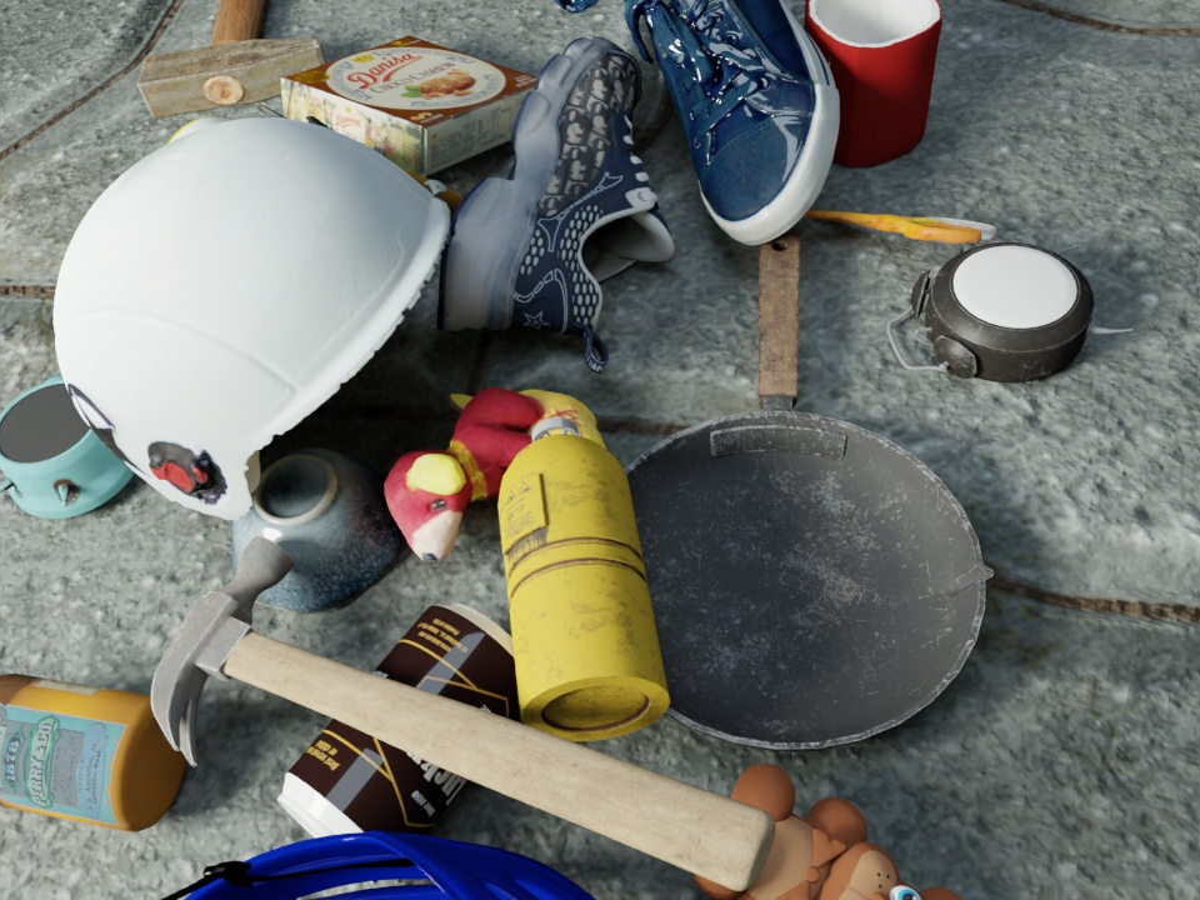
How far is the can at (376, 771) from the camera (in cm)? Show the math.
Edge pixels: (496, 623), (312, 837)
Real size parallel to the image plane ≈ 14.0 cm
Size in the image = √((496 − 312)² + (837 − 623)²) = 282 px
Focal length ≈ 1150 px
Depth = focal length × real size / size in the image = 1150 × 14.0 / 282 = 57.1 cm
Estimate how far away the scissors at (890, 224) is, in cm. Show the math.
Edge pixels: (805, 216), (994, 234)
Real size parallel to the image plane ≈ 12.5 cm
Size in the image = √((994 − 805)² + (234 − 216)²) = 190 px
Depth = focal length × real size / size in the image = 1150 × 12.5 / 190 = 75.7 cm
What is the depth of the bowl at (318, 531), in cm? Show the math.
Edge pixels: (232, 545), (405, 546)
Real size parallel to the image plane ≈ 10.2 cm
Size in the image = √((405 − 232)² + (546 − 545)²) = 173 px
Depth = focal length × real size / size in the image = 1150 × 10.2 / 173 = 67.8 cm
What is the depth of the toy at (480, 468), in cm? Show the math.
Edge pixels: (398, 528), (582, 402)
Real size parallel to the image plane ≈ 13.1 cm
Size in the image = √((582 − 398)² + (528 − 402)²) = 223 px
Depth = focal length × real size / size in the image = 1150 × 13.1 / 223 = 67.6 cm
